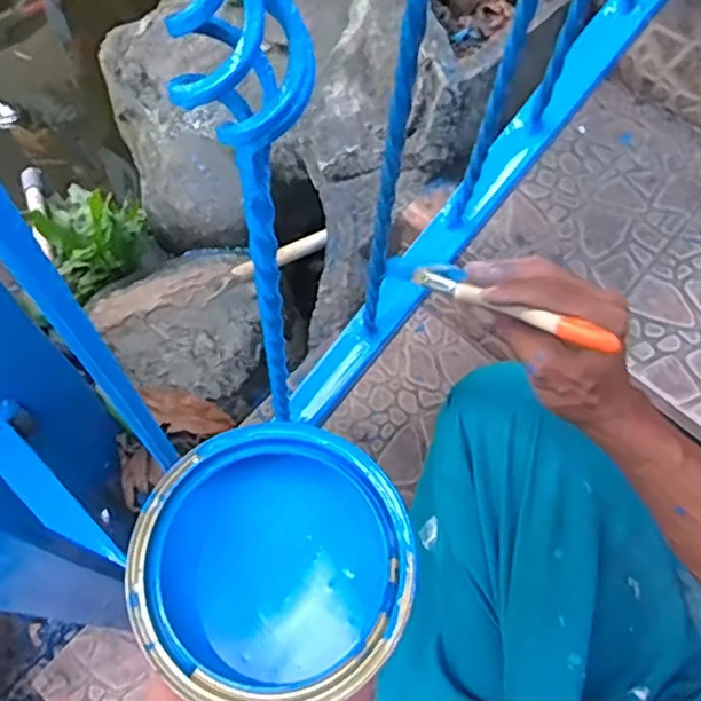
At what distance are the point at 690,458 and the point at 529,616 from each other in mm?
187

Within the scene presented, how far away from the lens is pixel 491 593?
0.596 m

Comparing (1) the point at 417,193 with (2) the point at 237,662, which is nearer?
(2) the point at 237,662

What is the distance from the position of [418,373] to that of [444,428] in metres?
0.165

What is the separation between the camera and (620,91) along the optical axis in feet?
2.595

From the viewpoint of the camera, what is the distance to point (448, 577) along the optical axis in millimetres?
640

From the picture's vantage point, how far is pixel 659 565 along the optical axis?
0.579 meters

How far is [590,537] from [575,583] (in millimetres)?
43

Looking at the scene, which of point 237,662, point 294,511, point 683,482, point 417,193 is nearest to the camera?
point 237,662

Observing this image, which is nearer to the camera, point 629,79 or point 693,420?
point 693,420

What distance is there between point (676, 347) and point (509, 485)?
8.97 inches

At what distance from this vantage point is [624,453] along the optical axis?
481 millimetres

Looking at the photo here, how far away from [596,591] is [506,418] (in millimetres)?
159

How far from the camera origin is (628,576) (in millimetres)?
573

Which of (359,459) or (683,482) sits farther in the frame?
(683,482)

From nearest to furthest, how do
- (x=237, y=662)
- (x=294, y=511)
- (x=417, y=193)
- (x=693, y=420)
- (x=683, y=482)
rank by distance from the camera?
(x=237, y=662) < (x=294, y=511) < (x=683, y=482) < (x=693, y=420) < (x=417, y=193)

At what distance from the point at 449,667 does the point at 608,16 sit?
615mm

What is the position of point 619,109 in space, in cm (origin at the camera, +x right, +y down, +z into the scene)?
(31.2, -28.0, 78.5)

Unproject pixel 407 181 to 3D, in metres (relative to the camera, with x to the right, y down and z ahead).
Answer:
(0.061, -0.183, 0.731)

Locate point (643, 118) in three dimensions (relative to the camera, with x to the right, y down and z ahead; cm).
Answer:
(33.8, -26.8, 78.0)

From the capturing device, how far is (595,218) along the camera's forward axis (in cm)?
72.1

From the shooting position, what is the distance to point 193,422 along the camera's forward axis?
966 millimetres

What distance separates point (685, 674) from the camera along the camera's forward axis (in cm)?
57.1
